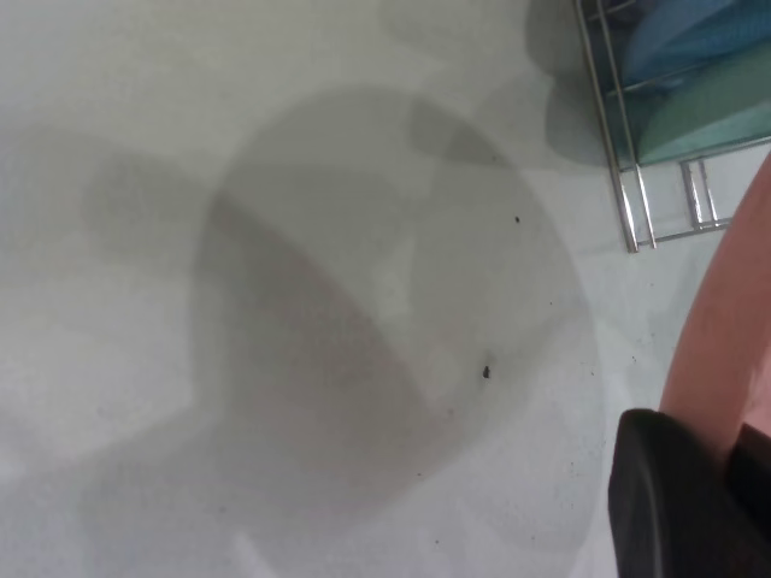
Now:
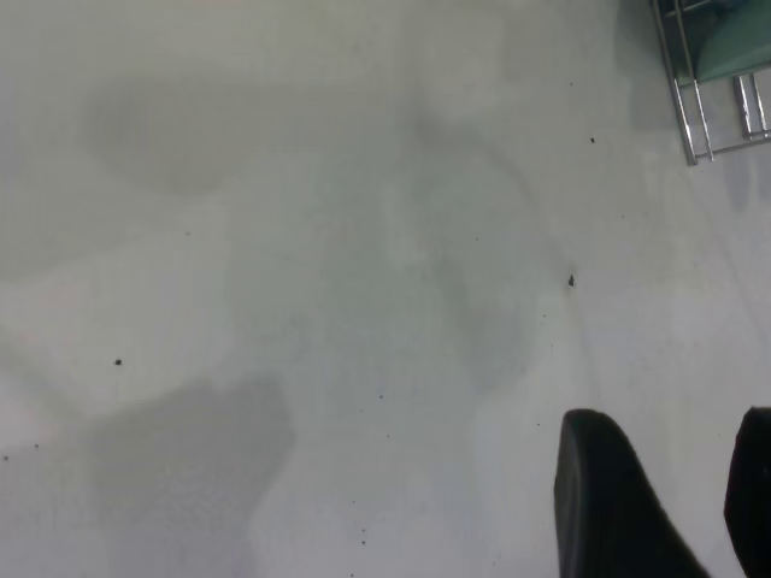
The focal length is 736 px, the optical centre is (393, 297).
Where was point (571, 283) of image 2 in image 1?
[486, 375]
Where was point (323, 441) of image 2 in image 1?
[136, 567]
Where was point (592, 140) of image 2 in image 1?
[517, 220]
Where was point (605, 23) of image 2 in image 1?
[537, 98]
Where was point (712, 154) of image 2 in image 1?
[655, 242]
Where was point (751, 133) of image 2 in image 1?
[701, 223]
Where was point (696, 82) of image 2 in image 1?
[639, 166]
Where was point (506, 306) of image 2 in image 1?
[403, 400]
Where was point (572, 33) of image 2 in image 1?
[499, 105]
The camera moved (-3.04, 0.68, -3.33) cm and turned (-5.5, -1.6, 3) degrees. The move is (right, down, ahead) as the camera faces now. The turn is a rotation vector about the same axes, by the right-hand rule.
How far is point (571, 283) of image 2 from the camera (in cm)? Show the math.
Same point in image 1: (486, 375)
Lens distortion: small
With the camera's turn undone = (486, 375) rotated by (5.5, 1.6, -3) degrees = (509, 299)
Parallax in x = 509 − 571 = -62 px
Pixels from centre = 509 − 393 = 116 px
Depth = (focal length × move right − pixels from centre × move ahead) ÷ parallax = (736 × (-3.04) − 116 × (-3.33)) ÷ (-62) = (-2237.44 − (-386.28)) ÷ (-62) = -1851.16 ÷ (-62) = 29.9 cm
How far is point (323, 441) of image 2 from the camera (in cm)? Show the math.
Same point in image 1: (136, 567)
Lens distortion: small
With the camera's turn undone = (136, 567) rotated by (5.5, 1.6, -3) degrees = (178, 499)
Parallax in x = 178 − 323 = -145 px
Pixels from centre = 178 − 393 = -215 px
Depth = (focal length × move right − pixels from centre × move ahead) ÷ parallax = (736 × (-3.04) − (-215) × (-3.33)) ÷ (-145) = (-2237.44 − 715.95) ÷ (-145) = -2953.39 ÷ (-145) = 20.4 cm
